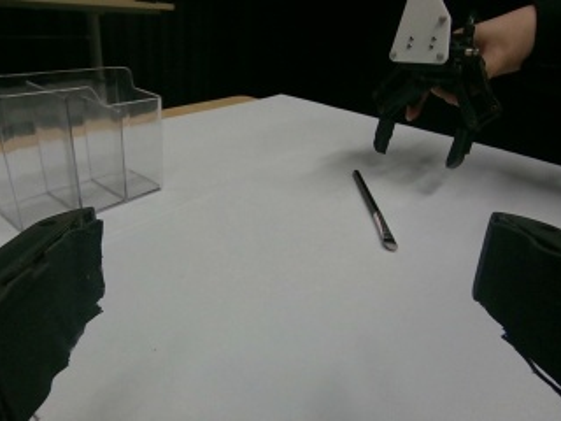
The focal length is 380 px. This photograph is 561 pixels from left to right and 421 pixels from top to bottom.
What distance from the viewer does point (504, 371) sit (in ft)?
0.718

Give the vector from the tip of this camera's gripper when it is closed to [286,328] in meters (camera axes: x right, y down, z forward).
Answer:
(0.002, 0.062, 0.109)

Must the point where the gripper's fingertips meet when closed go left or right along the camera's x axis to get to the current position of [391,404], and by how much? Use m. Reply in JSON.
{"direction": "right", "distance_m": 0.053}

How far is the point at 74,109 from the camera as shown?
10.05 inches

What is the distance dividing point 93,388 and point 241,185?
0.800 ft

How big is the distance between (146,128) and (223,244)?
0.120 m

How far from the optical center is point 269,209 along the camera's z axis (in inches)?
13.68

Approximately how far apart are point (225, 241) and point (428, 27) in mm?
270

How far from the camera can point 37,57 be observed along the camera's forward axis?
66.99 inches

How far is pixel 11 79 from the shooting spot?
270 millimetres

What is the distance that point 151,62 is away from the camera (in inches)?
92.68

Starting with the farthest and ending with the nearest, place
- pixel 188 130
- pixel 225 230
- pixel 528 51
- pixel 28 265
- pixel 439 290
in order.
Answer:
pixel 188 130 → pixel 528 51 → pixel 225 230 → pixel 439 290 → pixel 28 265

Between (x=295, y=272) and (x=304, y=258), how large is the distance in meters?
0.020

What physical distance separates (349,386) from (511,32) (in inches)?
16.28

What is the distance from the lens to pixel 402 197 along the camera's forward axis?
406mm

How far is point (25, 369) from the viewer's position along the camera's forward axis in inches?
2.29

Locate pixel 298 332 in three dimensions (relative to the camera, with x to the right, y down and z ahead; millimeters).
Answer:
(10, 71, 222)

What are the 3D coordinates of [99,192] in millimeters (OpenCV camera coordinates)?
(-147, -15, 298)

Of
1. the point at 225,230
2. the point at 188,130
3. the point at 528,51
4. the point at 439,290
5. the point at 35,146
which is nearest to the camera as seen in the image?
the point at 35,146

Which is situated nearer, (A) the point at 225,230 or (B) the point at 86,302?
(B) the point at 86,302

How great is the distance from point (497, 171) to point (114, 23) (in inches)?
87.35

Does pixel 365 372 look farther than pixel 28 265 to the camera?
Yes

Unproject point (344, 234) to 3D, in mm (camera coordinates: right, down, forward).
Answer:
(53, 20, 325)

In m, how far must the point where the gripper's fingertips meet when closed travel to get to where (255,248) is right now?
0.179

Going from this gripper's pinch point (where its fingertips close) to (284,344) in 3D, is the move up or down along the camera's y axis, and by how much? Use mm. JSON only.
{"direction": "down", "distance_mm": 67}

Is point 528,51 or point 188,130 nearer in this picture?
point 528,51

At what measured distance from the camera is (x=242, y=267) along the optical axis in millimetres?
267
